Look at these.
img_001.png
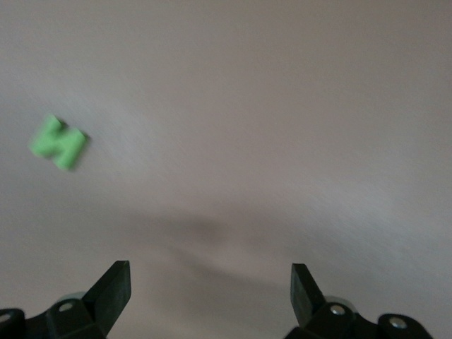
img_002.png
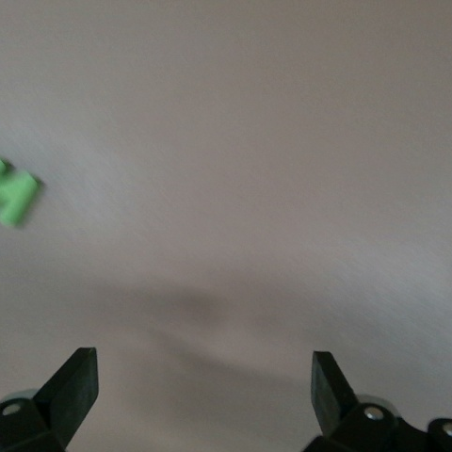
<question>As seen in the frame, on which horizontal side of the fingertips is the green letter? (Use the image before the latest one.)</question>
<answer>left</answer>
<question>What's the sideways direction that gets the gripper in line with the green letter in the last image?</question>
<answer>left</answer>
